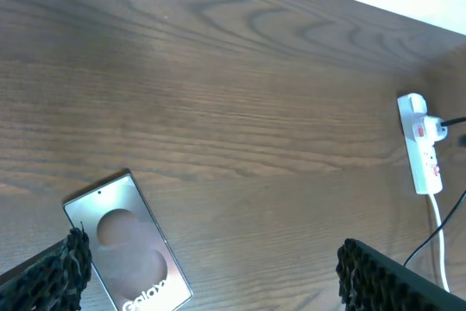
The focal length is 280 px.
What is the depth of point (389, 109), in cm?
57.3
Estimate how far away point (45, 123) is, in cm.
30.0
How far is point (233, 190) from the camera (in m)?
0.39
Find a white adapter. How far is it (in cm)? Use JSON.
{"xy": [425, 130], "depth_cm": 53.0}
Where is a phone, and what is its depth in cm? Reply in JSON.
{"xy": [137, 270], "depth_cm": 30.8}
